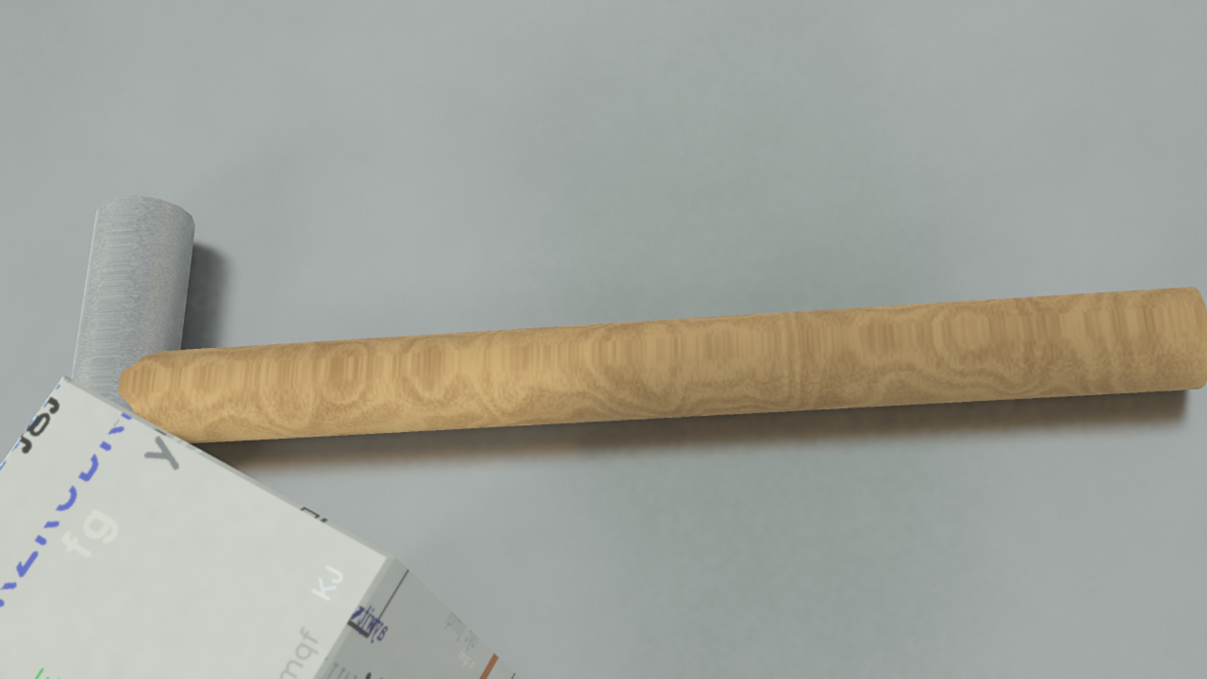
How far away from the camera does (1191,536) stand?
1.187 feet

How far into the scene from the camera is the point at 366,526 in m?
0.394

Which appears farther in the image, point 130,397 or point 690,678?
point 130,397

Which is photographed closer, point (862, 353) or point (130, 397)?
point (862, 353)

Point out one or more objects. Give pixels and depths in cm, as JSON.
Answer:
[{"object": "hammer", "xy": [601, 356], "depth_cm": 37.6}]

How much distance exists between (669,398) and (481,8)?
0.149m

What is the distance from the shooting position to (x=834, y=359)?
36.7cm

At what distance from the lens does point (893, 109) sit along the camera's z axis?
16.53 inches

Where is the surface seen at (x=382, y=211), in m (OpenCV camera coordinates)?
(-0.063, -0.036, 0.432)

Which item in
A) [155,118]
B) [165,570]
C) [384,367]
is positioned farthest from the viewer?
[155,118]

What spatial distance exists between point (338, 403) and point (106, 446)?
0.145 meters

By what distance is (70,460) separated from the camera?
24.0cm

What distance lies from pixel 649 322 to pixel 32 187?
200 mm

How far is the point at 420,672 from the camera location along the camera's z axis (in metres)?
0.257

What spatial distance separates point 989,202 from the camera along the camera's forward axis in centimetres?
40.4

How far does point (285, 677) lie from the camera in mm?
221

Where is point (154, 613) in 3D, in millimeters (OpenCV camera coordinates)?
(-68, 41, 228)

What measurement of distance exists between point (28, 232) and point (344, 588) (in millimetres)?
267
